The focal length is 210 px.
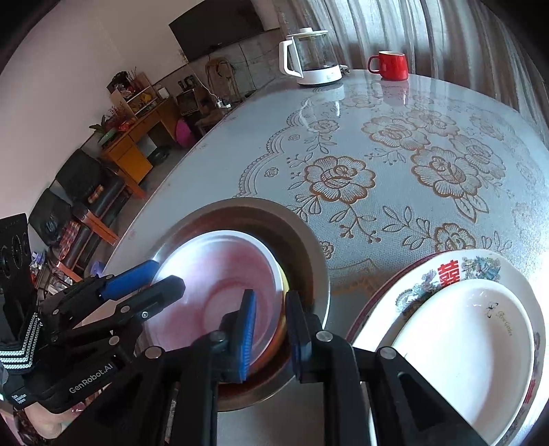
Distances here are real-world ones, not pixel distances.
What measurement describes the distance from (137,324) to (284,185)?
22.5 cm

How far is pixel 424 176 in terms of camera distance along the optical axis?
20.3cm

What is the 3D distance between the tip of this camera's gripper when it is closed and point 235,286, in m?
0.05

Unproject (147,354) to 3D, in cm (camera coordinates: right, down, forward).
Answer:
(-4.8, 4.5, 6.3)

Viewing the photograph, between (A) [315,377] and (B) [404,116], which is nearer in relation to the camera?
(A) [315,377]

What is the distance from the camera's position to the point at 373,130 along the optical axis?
282 mm

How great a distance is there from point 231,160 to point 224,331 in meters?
0.32

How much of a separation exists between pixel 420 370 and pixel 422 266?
0.07 metres

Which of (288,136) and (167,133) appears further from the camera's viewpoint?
(167,133)

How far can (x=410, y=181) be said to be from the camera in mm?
207

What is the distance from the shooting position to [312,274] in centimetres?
13.1

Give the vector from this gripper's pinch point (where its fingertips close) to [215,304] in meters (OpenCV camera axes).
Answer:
(-0.047, 0.018, 0.039)

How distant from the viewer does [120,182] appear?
193.0 centimetres

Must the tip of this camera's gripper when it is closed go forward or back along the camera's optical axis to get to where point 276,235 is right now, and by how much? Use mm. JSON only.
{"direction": "forward", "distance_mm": 39}

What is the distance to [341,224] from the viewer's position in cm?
20.7

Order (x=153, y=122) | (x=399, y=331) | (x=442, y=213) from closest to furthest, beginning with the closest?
(x=399, y=331) < (x=442, y=213) < (x=153, y=122)

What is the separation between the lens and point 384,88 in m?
0.37

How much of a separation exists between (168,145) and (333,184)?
10.106 ft

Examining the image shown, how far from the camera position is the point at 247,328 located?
0.09m

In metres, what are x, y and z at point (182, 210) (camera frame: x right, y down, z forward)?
(-0.137, -0.045, 0.307)

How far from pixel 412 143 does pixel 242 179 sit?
0.882 ft

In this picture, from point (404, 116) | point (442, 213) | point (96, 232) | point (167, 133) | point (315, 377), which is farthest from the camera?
point (167, 133)

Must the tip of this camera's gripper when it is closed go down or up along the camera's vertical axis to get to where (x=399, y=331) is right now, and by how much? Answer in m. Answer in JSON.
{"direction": "down", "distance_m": 0.022}

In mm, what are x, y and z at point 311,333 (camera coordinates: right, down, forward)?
(17, 40, 81)

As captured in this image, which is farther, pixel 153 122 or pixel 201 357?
pixel 153 122

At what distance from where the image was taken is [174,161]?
2.32 meters

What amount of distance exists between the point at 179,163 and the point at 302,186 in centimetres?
31.0
